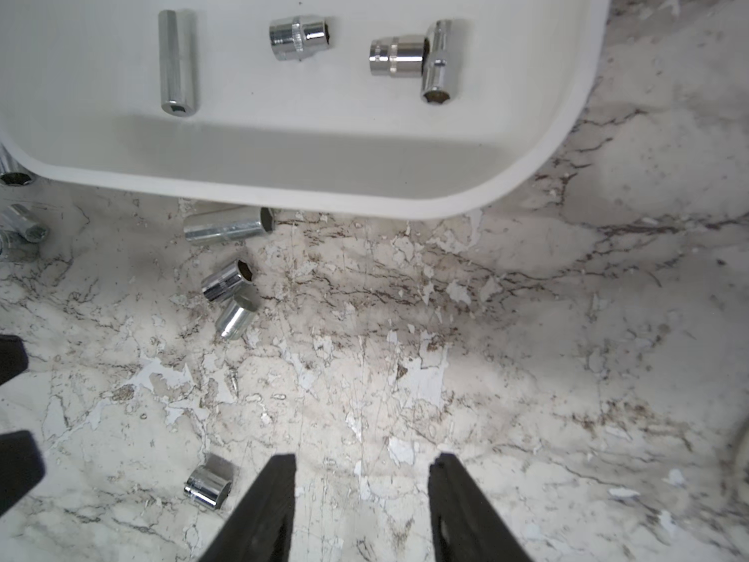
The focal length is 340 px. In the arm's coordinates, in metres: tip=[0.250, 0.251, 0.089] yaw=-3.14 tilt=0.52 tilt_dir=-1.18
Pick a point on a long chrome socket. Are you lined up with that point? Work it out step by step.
Long chrome socket: pixel (233, 224)
Spot straight below the gripper: (388, 392)
Offset right in the picture: about -0.082 m
Offset up in the picture: about 0.083 m
Picture right, in the arm's axes = (cos(yaw), sin(yaw)) = (cos(-3.14), sin(-3.14)) = (-1.000, -0.002)
Picture up, in the arm's axes = (-sin(yaw), cos(yaw)) = (0.002, -1.000)
Move = offset right * picture right + offset up * picture up = -0.082 * (-1.000, -0.002) + 0.083 * (0.002, -1.000) = (0.082, -0.083) m
Target = tip + move = (0.250, 0.251) + (0.082, -0.083) = (0.332, 0.168) m
Length of the move = sqrt(0.082^2 + (-0.083)^2) = 0.117 m
Lined up (within 0.02 m)? 0.117 >= 0.02, so no
